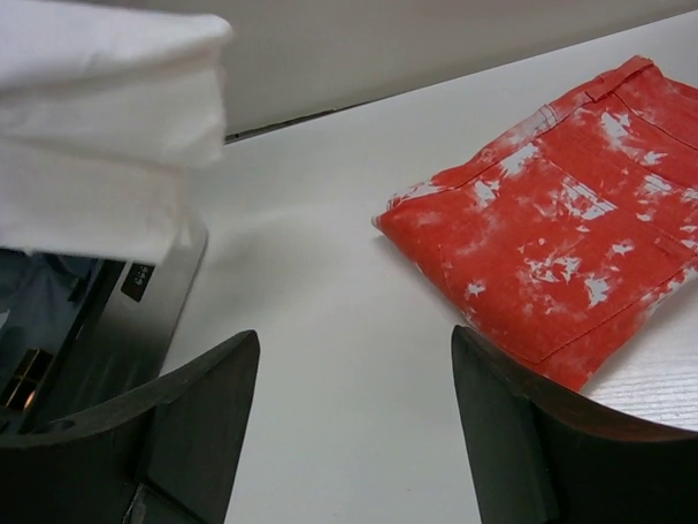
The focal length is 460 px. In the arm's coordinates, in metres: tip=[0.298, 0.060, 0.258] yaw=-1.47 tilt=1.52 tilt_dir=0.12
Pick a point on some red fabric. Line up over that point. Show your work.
Red fabric: at (596, 206)
Going straight down, the gripper lands at: (482, 489)
Gap right in the image ~ 0.130 m
Gap up in the image ~ 0.193 m
Image right, in the arm's axes = (cos(yaw), sin(yaw)) = (cos(-1.47), sin(-1.47)) = (0.101, -0.995)
Image up, in the arm's axes = (-sin(yaw), cos(yaw)) = (0.995, 0.101)
Move = gap right * image right + gap up * image up = 0.130 * (0.101, -0.995) + 0.193 * (0.995, 0.101) = (0.205, -0.110) m
Goal = tip + move = (0.298, 0.060) + (0.205, -0.110) = (0.503, -0.050) m
Distance to move = sqrt(0.205**2 + (-0.110)**2) = 0.233 m
Lined up before moving (within 0.02 m)? 0.233 >= 0.02, so no
